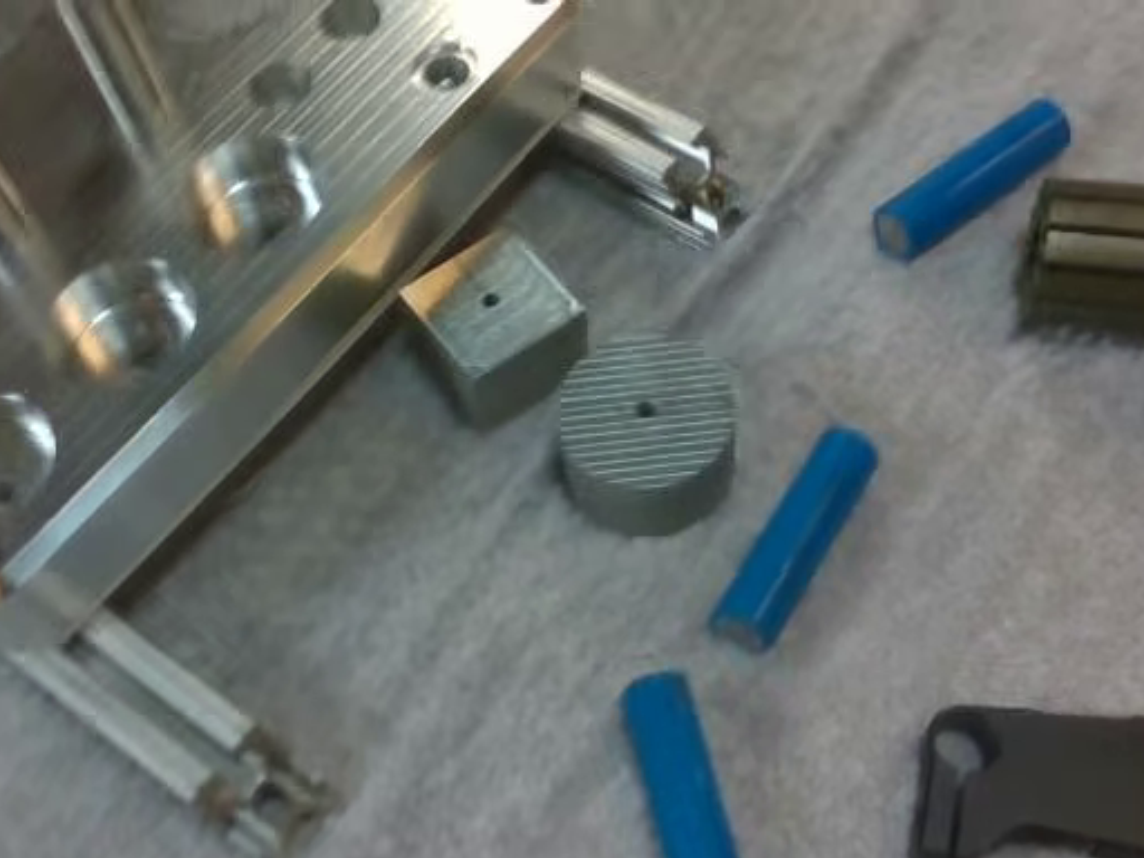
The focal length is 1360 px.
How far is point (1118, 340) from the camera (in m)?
0.397
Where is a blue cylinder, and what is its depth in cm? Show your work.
Pixel: (1024, 144)
Opposite edges: (878, 246), (1066, 116)
Span in pixels = √((1066 - 878)² + (246 - 116)²) = 229 px
Actual span ≈ 6.8 cm
Depth = focal length · actual span / span in pixels = 1360 · 6.8 / 229 = 40.4 cm
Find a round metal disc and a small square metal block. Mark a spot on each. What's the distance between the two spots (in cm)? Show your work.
Round metal disc: pixel (646, 403), depth ≈ 37.2 cm
Small square metal block: pixel (503, 325), depth ≈ 38.7 cm
Offset across the image ≈ 4.6 cm
Depth offset = 38.7 - 37.2 = 1.5 cm
Total distance = √(offset across the image² + depth offset²) = √(4.6² + 1.5²) = 4.8 cm
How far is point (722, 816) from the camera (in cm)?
33.4
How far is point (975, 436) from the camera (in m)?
0.389
